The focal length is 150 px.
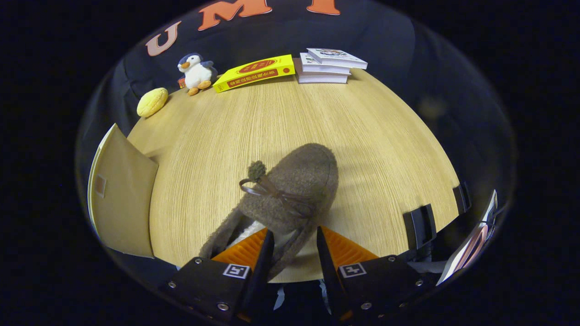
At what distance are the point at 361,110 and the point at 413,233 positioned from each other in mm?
311

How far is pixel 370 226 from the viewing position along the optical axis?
0.168 metres

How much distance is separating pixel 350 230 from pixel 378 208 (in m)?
0.056

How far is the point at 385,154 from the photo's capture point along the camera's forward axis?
0.235m

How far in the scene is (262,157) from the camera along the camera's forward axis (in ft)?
0.812

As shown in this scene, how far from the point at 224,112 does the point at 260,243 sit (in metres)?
0.349

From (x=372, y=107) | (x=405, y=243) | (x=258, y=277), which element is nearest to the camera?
(x=258, y=277)

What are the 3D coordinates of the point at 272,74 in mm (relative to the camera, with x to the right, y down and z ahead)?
(-55, -300, 370)

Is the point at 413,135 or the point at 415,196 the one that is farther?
the point at 413,135

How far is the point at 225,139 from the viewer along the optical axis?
280 mm

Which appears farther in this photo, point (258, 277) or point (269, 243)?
point (269, 243)

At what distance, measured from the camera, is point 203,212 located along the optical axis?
0.650ft

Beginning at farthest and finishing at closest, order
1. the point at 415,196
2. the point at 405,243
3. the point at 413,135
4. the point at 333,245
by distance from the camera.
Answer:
the point at 413,135 → the point at 415,196 → the point at 405,243 → the point at 333,245

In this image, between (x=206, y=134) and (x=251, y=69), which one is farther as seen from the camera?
(x=251, y=69)

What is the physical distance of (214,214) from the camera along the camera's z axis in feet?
0.643

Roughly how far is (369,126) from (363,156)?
0.097 m

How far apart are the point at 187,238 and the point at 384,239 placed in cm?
30.2

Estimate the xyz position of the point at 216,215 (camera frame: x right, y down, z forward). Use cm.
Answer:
(-11.1, 8.9, 19.5)

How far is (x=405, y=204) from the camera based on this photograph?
17.8 centimetres

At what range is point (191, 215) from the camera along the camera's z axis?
0.638 feet

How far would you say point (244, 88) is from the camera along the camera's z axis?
0.399 m

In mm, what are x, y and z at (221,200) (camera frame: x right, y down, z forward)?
(-106, 64, 208)
